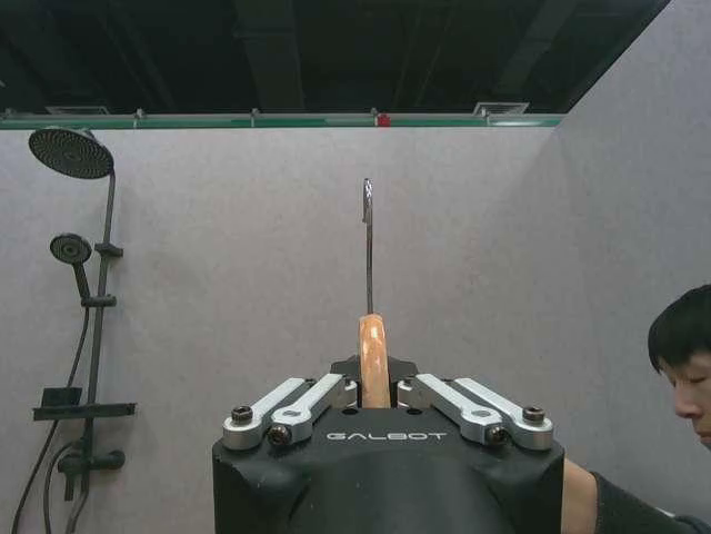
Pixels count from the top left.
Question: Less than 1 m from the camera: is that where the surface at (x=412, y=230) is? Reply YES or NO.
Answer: NO

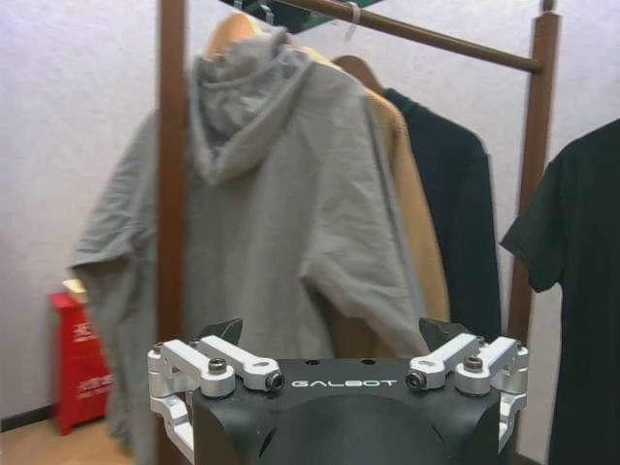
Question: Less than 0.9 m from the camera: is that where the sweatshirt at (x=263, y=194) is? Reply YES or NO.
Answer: YES

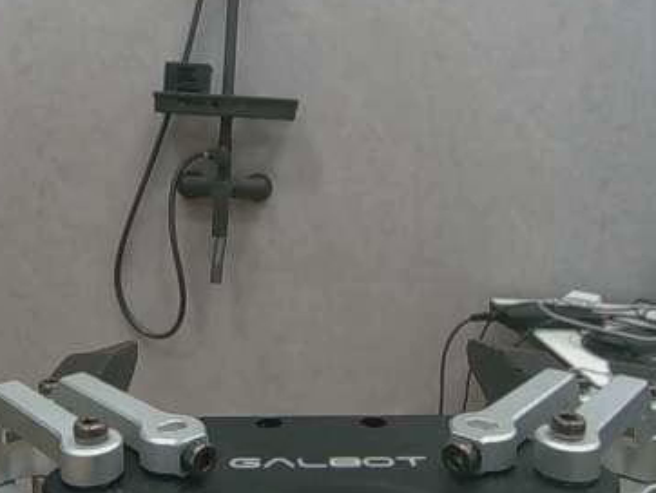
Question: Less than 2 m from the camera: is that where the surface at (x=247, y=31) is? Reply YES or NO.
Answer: YES

